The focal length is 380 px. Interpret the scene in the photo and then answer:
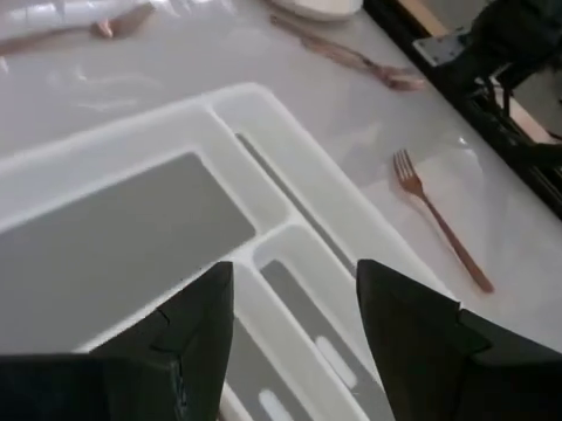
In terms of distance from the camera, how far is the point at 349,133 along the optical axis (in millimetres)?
442

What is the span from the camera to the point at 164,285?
26.6 cm

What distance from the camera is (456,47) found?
1.925 feet

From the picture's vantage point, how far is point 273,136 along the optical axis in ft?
1.155

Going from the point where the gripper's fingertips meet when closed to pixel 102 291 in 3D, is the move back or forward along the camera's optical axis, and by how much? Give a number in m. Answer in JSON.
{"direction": "forward", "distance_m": 0.136}

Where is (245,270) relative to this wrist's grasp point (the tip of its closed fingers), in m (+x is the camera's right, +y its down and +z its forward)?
(-0.029, 0.021, 0.145)

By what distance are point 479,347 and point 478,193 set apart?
1.565ft

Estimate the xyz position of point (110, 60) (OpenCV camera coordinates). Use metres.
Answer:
(-0.162, -0.143, 0.351)

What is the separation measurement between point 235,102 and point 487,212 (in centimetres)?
33.7

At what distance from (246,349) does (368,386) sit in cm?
10.1

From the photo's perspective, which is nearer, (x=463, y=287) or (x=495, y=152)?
(x=463, y=287)

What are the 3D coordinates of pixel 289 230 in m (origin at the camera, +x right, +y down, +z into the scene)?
(0.006, 0.016, 0.290)

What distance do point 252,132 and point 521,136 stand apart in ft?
1.366

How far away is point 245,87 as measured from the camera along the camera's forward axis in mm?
340

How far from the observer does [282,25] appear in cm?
49.8

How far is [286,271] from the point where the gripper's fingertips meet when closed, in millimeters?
203

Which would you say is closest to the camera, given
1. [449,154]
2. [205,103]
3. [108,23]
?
[205,103]

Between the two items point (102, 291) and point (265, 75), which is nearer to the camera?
point (102, 291)

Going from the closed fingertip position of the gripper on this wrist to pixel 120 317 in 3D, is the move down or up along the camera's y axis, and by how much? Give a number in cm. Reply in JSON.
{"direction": "down", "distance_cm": 5.0}

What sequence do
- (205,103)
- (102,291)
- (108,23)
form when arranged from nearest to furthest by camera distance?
(102,291)
(205,103)
(108,23)

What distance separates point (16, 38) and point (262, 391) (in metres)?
0.359

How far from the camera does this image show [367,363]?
0.981 feet

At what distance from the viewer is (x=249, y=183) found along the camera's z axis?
12.30 inches

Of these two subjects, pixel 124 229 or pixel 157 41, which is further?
pixel 157 41

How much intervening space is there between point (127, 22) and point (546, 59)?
504 mm

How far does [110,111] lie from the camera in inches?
12.74

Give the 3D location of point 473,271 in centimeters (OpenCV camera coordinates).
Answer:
(20.1, 6.4, 40.5)
